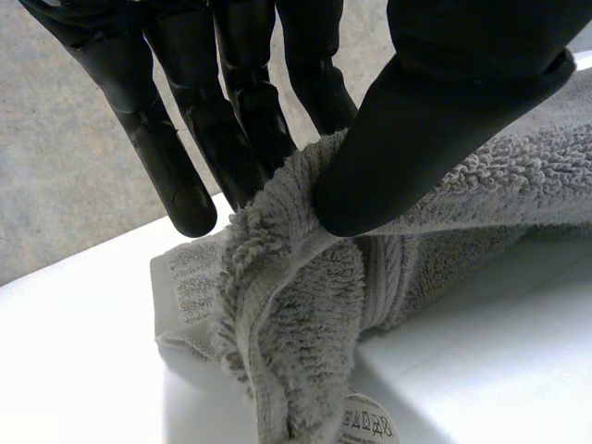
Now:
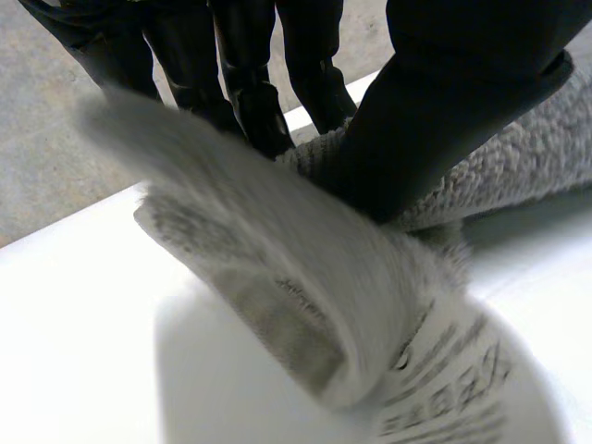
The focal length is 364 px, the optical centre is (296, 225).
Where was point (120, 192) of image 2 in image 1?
[144, 226]
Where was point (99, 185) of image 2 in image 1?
[126, 219]
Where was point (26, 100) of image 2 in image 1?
[71, 144]
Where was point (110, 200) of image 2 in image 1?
[135, 233]
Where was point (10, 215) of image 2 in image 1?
[47, 242]
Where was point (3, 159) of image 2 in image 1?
[46, 193]
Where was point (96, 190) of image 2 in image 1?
[123, 223]
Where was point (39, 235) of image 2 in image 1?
[70, 262]
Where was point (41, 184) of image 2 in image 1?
[76, 216]
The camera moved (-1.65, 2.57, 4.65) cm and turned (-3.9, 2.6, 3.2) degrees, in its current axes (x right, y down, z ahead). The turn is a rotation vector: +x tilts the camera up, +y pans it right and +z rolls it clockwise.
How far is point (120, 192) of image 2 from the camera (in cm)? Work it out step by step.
Same point in image 1: (144, 226)
Lens distortion: small
With the camera's turn undone = (144, 226) rotated by (3.9, -2.6, -3.2) degrees = (124, 210)
Disparity in y = 210 - 192 = 18 px
Pixels from centre = 210 - 225 = -15 px
Depth = (focal length * move down - pixels from centre * move ahead) / disparity = (364 * 2.57 - (-15) * 4.65) / 18 = (935.48 - (-69.75)) / 18 = 1005.23 / 18 = 55.8 cm
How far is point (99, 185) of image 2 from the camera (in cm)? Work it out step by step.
Same point in image 1: (126, 219)
Lens distortion: small
With the camera's turn undone = (126, 219) rotated by (3.9, -2.6, -3.2) degrees = (104, 204)
Disparity in y = 204 - 185 = 19 px
Pixels from centre = 204 - 225 = -21 px
Depth = (focal length * move down - pixels from centre * move ahead) / disparity = (364 * 2.57 - (-21) * 4.65) / 19 = (935.48 - (-97.65)) / 19 = 1033.13 / 19 = 54.4 cm
